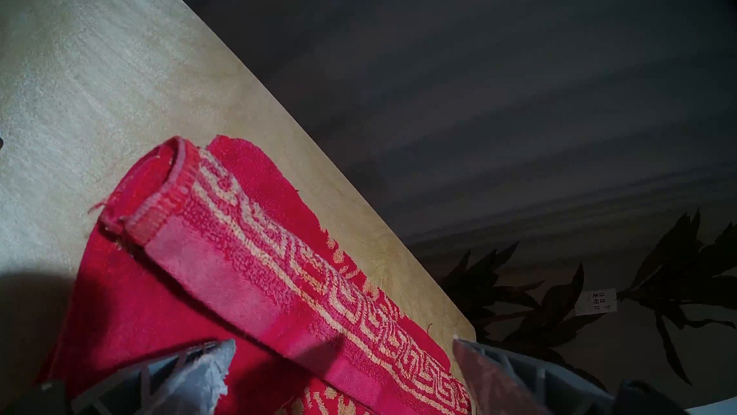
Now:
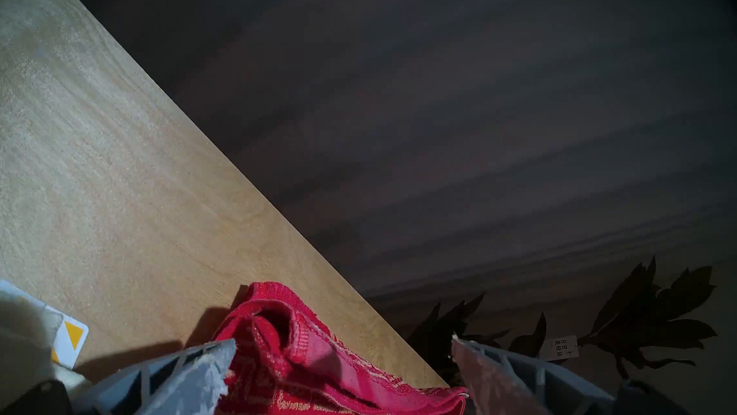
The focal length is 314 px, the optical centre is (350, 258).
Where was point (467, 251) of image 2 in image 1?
[501, 194]
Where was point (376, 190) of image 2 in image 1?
[400, 123]
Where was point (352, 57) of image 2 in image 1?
out of view
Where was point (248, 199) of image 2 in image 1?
[217, 54]
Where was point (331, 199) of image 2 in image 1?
[353, 135]
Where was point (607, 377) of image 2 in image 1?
[645, 335]
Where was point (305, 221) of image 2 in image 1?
hidden
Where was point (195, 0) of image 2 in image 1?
out of view
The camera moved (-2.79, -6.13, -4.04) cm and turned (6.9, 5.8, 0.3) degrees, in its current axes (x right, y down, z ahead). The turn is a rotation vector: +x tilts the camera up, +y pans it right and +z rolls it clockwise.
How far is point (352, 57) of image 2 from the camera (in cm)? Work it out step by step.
Match in image 1: out of view, so can't triangulate
Depth ~ 62.6 cm
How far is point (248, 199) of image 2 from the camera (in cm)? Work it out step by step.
Match in image 1: (217, 54)
Lens distortion: too large to triangulate
Depth ~ 22.3 cm
